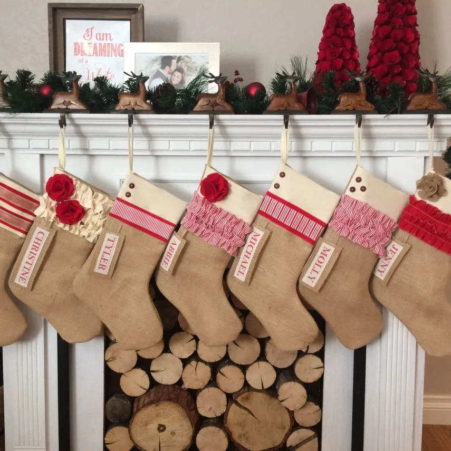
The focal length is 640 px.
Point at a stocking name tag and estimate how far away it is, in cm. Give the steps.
Position in the image: (31, 257)
Edge pixels: (20, 285), (42, 228)
Size in the image = √((42 - 20)² + (285 - 228)²) = 61 px
Real size ≈ 15.3 cm
Depth = focal length × real size / size in the image = 640 × 15.3 / 61 = 160.5 cm
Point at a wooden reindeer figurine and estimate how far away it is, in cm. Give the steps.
Position in the image: (426, 97)
Edge pixels: (417, 110), (439, 76)
Size in the image = √((439 - 417)² + (110 - 76)²) = 40 px
Real size ≈ 10.0 cm
Depth = focal length × real size / size in the image = 640 × 10.0 / 40 = 160.0 cm
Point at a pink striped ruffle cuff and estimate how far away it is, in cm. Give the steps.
Position in the image: (215, 224)
Edge pixels: (186, 207), (243, 242)
Size in the image = √((243 - 186)² + (242 - 207)²) = 67 px
Real size ≈ 16.6 cm
Depth = focal length × real size / size in the image = 640 × 16.6 / 67 = 158.6 cm
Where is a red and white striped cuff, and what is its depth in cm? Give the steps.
Position in the image: (291, 218)
Edge pixels: (263, 201), (320, 234)
Size in the image = √((320 - 263)² + (234 - 201)²) = 66 px
Real size ≈ 16.4 cm
Depth = focal length × real size / size in the image = 640 × 16.4 / 66 = 159.0 cm
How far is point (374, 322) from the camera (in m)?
1.66
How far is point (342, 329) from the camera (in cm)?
164.7
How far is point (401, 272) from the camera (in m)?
1.62
